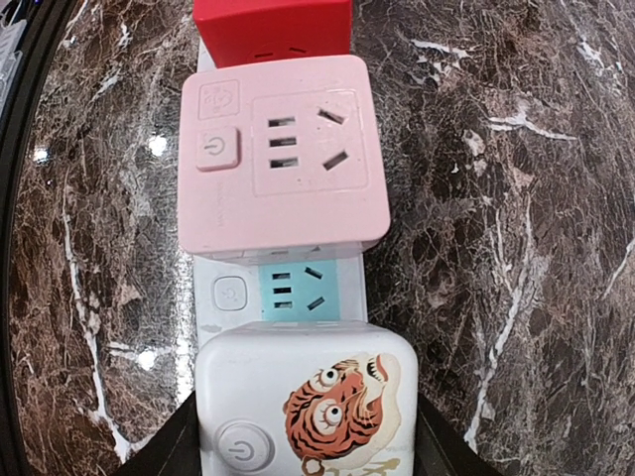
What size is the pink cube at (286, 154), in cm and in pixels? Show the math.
Physical size ~ 5.8 cm
Opposite edges: (178, 159), (380, 151)
Apparent size = sqrt((380 - 178)**2 + (159 - 151)**2) = 202 px
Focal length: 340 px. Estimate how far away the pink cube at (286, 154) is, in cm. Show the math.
Distance = focal length * physical size / apparent size = 340 * 5.8 / 202 = 9.8 cm
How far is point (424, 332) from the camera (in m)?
0.168
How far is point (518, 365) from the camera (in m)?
0.160
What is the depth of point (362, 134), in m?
0.091
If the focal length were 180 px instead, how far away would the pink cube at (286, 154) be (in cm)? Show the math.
Distance = focal length * physical size / apparent size = 180 * 5.8 / 202 = 5.2 cm
